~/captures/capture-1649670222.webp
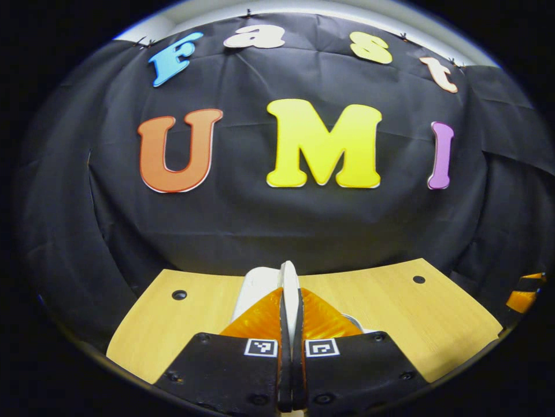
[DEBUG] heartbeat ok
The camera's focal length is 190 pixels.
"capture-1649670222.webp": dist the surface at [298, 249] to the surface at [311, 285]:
14.4 cm
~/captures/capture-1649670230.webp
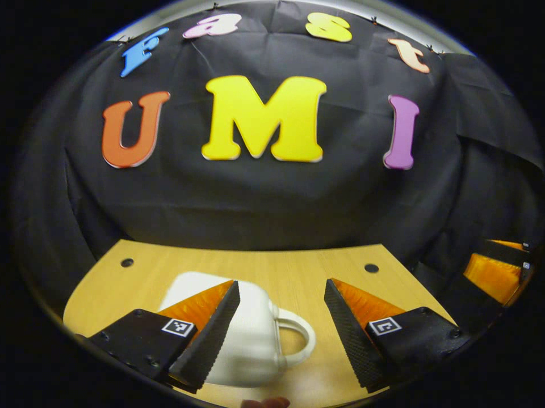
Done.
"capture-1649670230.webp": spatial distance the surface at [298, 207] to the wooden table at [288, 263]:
19.7 cm
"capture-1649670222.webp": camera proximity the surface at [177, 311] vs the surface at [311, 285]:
the surface at [177, 311]
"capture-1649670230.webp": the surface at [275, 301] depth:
38.2 cm
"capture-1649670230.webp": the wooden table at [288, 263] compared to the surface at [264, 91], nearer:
the surface at [264, 91]
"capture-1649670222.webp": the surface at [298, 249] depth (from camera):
56.3 cm
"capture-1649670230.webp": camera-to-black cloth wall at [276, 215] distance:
54.7 cm
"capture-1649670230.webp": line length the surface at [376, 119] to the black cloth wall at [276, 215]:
47.5 cm
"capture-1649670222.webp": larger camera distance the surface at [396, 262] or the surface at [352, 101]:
the surface at [396, 262]
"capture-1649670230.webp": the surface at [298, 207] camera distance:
54.2 cm
